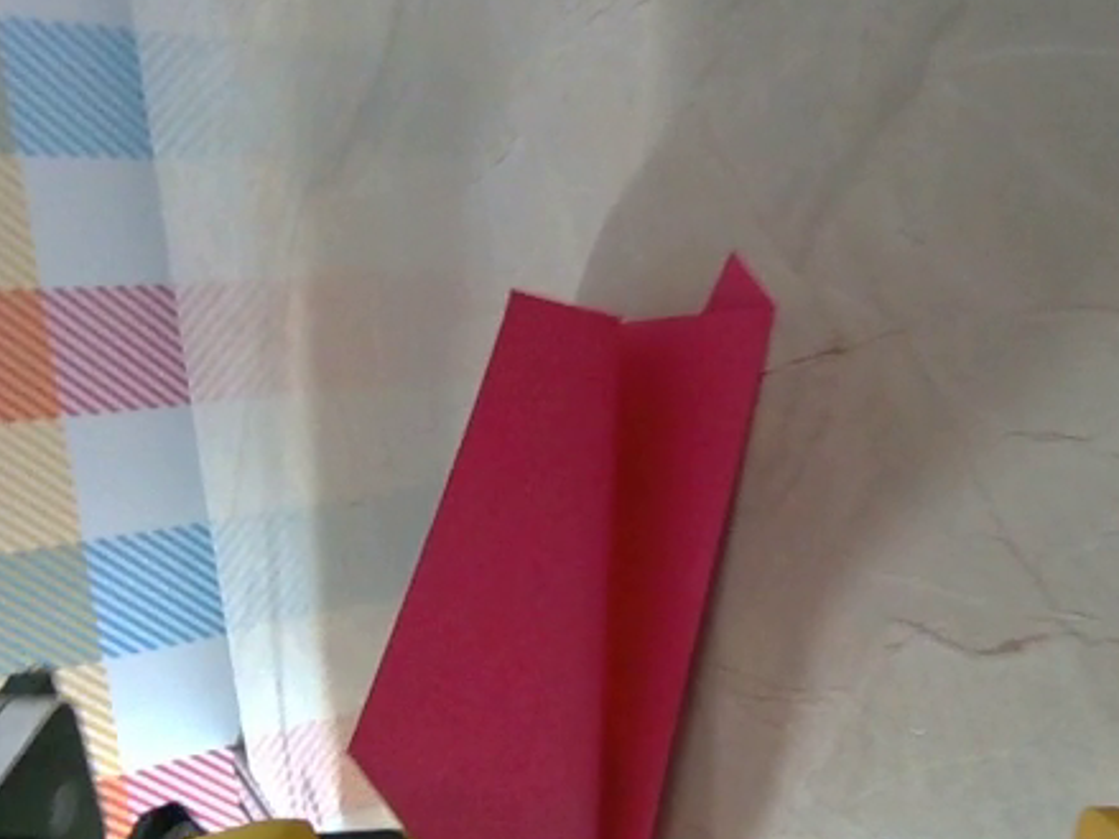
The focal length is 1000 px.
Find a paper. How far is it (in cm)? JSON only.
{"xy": [516, 730], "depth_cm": 19.4}
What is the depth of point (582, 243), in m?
0.225
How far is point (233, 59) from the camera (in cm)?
45.2
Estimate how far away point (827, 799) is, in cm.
18.5
